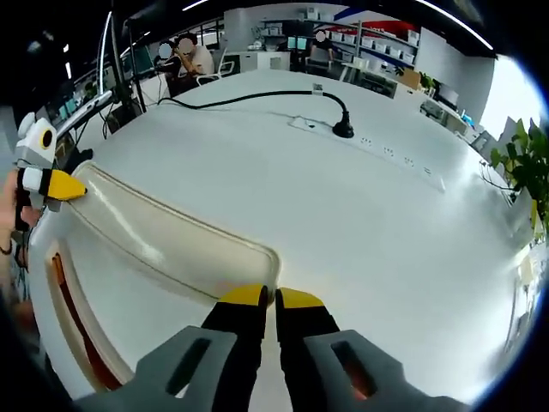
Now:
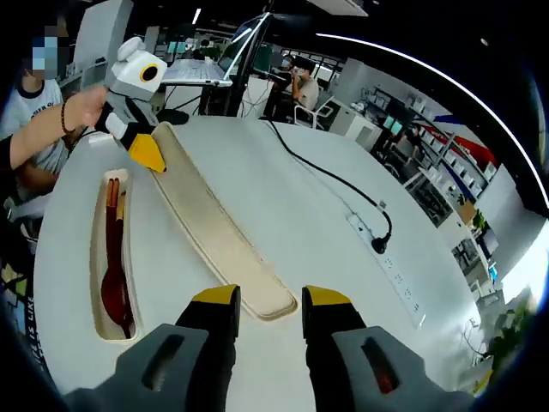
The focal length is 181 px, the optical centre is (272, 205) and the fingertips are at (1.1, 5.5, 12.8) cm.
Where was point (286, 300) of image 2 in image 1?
[265, 261]
